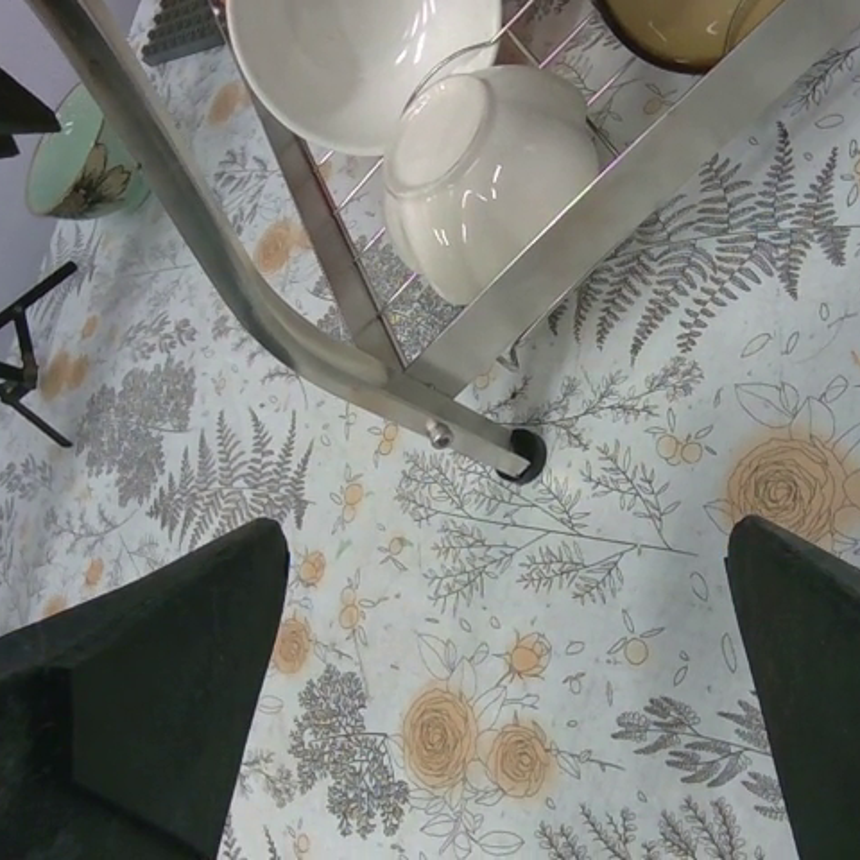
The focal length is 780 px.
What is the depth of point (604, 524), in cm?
30.4
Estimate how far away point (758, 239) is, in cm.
29.8
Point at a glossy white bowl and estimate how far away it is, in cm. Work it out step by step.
Position in the image: (490, 165)
Endpoints: (396, 247), (562, 81)
Apparent span = √((562 − 396)² + (247 − 81)²) = 235 px
Actual span ≈ 8.8 cm
Depth = focal length × actual span ÷ apparent span = 780 × 8.8 ÷ 235 = 29.2 cm
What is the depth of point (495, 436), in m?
0.31
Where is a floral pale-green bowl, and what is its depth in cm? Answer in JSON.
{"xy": [83, 169], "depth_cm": 58.1}
